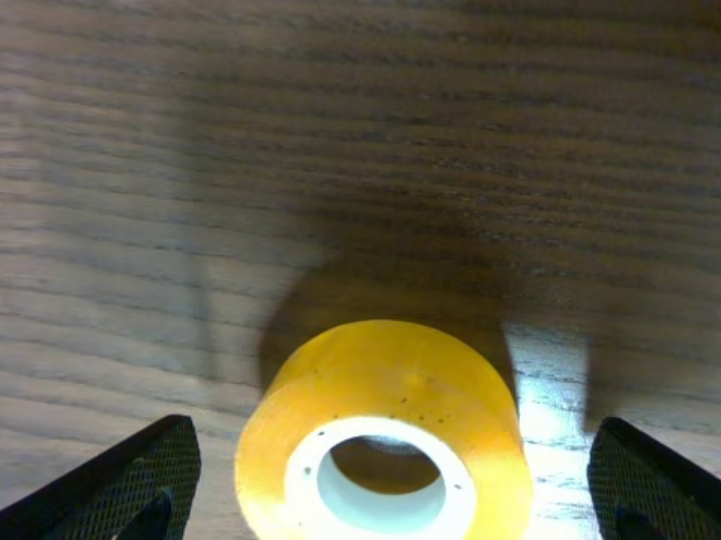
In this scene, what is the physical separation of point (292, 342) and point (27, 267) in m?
0.059

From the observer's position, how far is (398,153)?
0.283 ft

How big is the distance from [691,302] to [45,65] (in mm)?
126

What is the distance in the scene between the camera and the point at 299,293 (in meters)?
0.099

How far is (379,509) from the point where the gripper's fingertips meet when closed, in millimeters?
17

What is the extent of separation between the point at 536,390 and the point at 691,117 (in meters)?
0.057

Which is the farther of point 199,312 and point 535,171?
point 199,312

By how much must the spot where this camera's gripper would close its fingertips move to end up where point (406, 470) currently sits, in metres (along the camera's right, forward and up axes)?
(0.005, 0.011, -0.010)

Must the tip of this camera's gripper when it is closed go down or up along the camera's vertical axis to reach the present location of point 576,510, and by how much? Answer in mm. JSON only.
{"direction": "down", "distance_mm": 20}

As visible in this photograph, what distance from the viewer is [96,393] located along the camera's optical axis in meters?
0.116

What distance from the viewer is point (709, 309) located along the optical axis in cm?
8.5

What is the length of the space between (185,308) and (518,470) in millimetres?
73

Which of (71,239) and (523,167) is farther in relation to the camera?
(71,239)

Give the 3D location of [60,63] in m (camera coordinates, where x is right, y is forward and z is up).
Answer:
(-0.054, 0.091, 0.038)

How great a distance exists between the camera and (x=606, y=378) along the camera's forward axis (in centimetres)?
9.3

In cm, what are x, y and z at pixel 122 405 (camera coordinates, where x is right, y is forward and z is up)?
(-5.5, 11.6, -3.2)

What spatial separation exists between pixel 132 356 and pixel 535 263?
0.289 feet

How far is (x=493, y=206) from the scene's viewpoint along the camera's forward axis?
3.40 inches

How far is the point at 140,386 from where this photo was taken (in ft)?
0.373

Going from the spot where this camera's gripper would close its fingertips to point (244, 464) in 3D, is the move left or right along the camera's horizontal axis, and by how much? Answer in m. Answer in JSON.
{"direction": "left", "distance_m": 0.027}

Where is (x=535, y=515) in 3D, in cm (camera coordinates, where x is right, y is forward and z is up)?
(4.0, 10.7, -5.5)

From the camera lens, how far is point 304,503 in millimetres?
95

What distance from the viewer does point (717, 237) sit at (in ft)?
0.266

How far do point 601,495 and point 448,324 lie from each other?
0.043m

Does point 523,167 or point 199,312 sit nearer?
point 523,167
